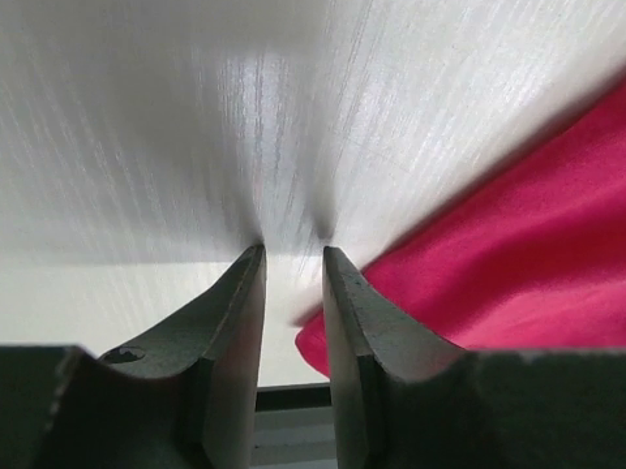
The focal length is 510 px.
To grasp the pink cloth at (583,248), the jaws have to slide right.
